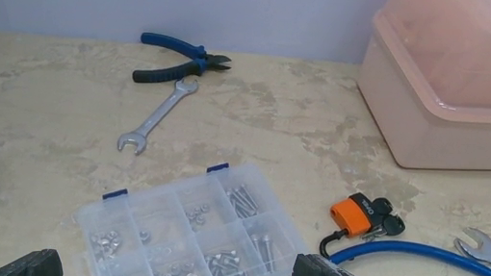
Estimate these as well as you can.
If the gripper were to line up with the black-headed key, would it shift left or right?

right

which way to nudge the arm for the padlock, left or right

right

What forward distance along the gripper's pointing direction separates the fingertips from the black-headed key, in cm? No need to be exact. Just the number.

21

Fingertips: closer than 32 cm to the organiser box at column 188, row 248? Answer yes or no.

yes

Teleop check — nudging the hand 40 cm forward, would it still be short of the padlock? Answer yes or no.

no

